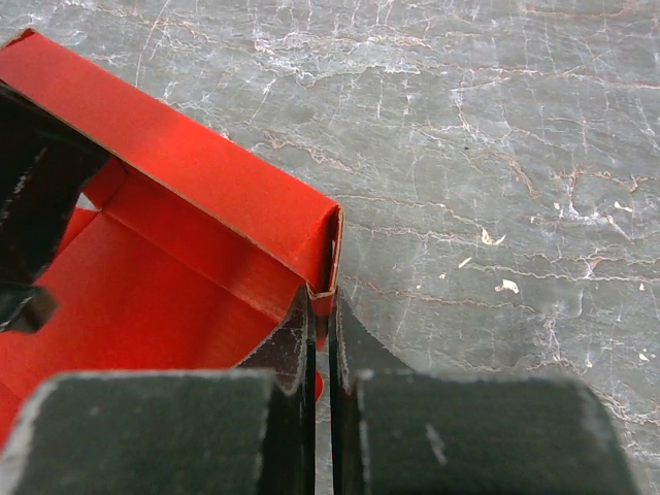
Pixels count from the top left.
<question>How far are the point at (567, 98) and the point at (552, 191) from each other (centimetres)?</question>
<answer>roughly 6.2 centimetres</answer>
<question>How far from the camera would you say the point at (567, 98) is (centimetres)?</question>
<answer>Looks like 22.5 centimetres.</answer>
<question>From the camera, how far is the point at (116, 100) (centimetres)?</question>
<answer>The depth is 12.1 centimetres.</answer>
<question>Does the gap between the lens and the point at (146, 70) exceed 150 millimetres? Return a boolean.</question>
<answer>True</answer>
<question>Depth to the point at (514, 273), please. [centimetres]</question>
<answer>It's roughly 19.0 centimetres from the lens.</answer>
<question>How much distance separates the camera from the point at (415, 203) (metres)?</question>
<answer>Roughly 0.201 metres.</answer>
